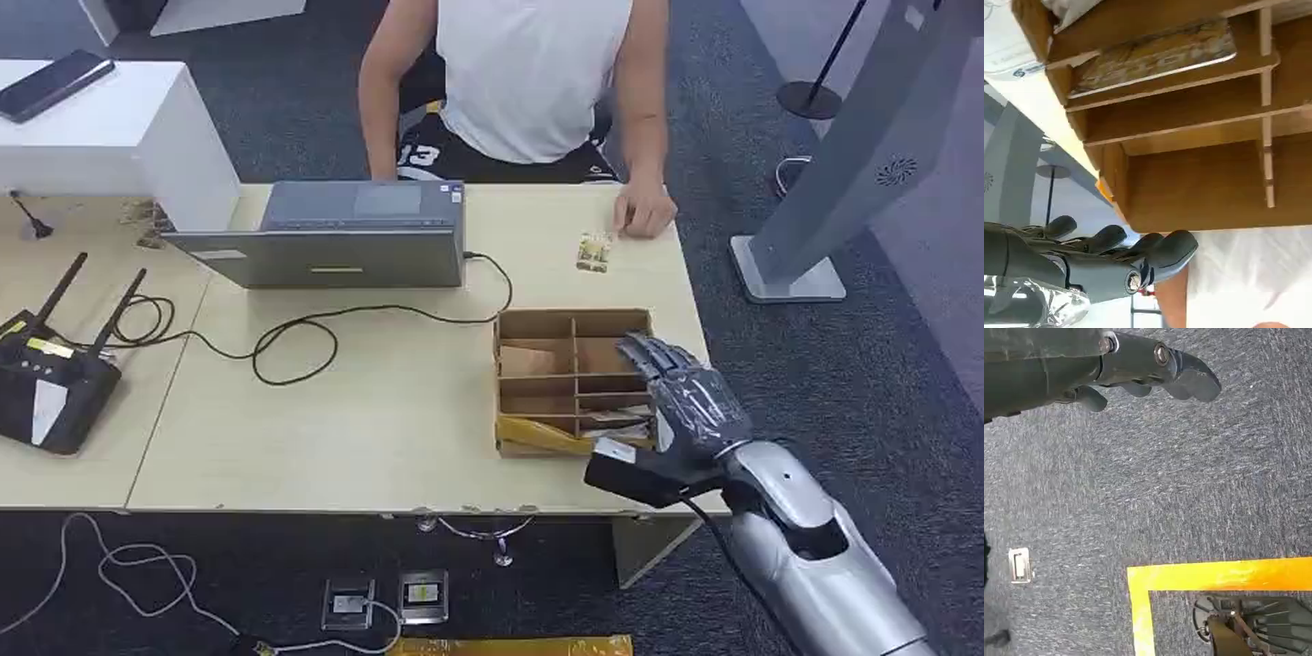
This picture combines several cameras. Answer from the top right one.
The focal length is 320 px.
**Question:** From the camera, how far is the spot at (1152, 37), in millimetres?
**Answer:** 142

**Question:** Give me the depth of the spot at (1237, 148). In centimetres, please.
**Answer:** 23.7

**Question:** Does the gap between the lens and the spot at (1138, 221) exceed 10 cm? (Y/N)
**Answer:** Y

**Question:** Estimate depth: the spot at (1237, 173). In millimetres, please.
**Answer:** 230

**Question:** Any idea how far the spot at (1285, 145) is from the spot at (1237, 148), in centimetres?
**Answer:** 3.0

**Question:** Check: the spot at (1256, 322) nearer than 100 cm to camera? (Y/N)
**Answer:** Y

